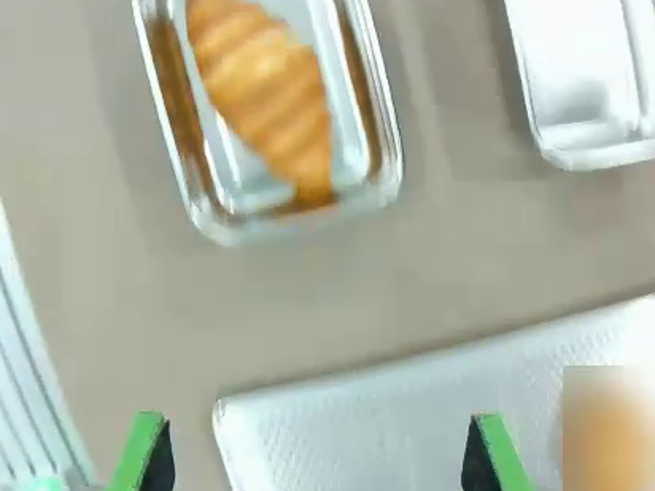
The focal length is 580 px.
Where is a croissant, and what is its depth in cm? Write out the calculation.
Pixel: (259, 73)
Edge pixels: (229, 123), (307, 48)
Size in pixels = sqrt((307 - 229)^2 + (123 - 48)^2) = 108 px
Real size: about 6.4 cm
Depth = focal length * real size / size in pixels = 580 * 6.4 / 108 = 34.4 cm
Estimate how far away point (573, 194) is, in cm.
39.1
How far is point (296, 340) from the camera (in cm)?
40.3
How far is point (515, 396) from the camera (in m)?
0.42
